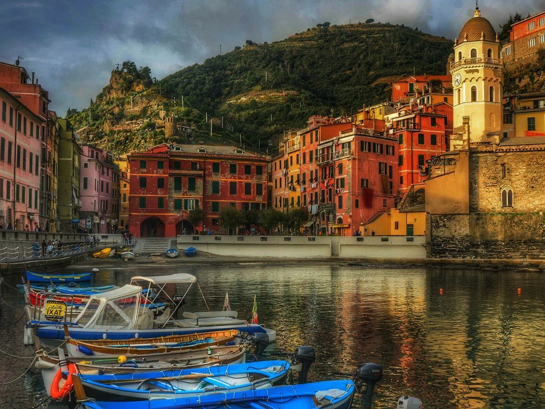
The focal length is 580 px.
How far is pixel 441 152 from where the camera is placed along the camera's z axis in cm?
7731

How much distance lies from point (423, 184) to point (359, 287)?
121 feet

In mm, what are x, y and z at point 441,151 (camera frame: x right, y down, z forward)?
(22807, -7211, 77502)

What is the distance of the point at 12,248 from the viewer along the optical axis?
41.5 meters

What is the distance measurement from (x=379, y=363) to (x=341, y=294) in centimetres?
1769

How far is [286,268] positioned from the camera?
192 ft

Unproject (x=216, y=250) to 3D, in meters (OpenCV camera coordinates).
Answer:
(-6.52, 5.30, 67.15)

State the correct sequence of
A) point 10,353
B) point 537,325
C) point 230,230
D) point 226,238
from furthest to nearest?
point 230,230, point 226,238, point 537,325, point 10,353

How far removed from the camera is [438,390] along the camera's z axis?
1542 centimetres

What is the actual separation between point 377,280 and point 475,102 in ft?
113

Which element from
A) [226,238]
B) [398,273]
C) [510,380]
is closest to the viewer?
[510,380]

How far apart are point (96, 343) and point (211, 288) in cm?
2248

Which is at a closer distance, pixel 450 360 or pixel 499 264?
pixel 450 360

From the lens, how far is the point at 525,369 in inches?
698

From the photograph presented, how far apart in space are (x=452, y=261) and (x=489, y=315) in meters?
34.8

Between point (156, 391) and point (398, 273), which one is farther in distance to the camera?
point (398, 273)

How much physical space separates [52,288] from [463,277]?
34.2 metres

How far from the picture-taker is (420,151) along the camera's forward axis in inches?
3015

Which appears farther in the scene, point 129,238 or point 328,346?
point 129,238

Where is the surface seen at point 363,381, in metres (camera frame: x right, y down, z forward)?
(2.05, 4.00, 12.98)

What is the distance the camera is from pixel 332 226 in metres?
73.8

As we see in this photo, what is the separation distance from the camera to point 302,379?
46.5ft

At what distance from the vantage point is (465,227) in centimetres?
6434
